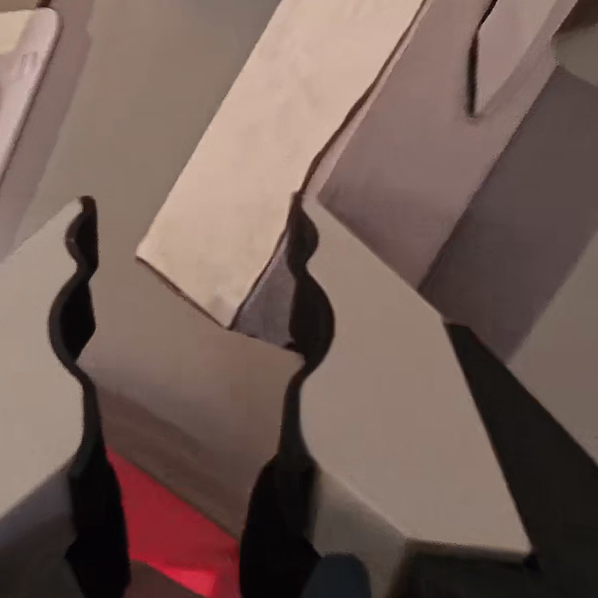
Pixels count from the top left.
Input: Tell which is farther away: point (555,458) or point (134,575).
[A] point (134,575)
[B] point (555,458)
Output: A
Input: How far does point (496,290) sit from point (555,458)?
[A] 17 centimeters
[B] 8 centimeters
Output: A
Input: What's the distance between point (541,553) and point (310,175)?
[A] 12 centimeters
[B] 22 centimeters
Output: A
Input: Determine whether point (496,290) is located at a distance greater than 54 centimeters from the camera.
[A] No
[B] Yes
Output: A
